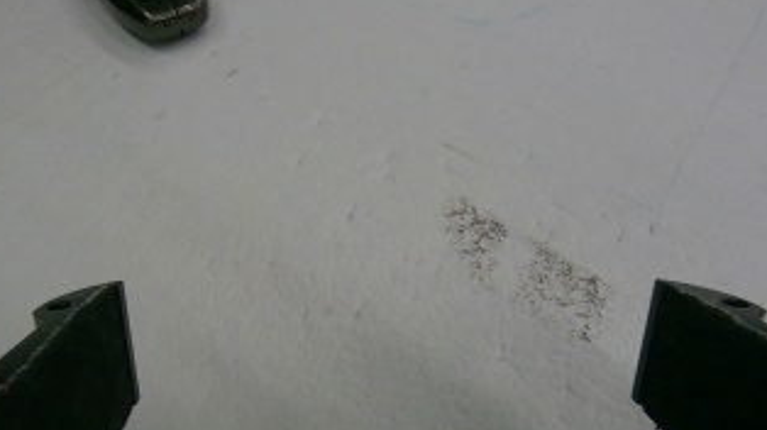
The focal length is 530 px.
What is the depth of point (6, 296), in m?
0.146
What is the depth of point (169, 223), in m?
0.159
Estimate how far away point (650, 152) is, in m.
0.169
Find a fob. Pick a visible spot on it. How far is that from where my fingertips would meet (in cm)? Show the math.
Where the fingertips would meet: pixel (368, 311), depth ~ 11.2 cm
Fob: pixel (159, 13), depth ~ 19.3 cm
Ahead = object depth - fingertip depth = 19.3 - 11.2 = 8.1 cm
Right of the fingertips ~ -7.0 cm
Down from the fingertips ~ -10.4 cm
Distance = sqrt(ahead**2 + right**2 + down**2) = sqrt(8.1**2 + (-7.0)**2 + (-10.4)**2) = 14.9 cm
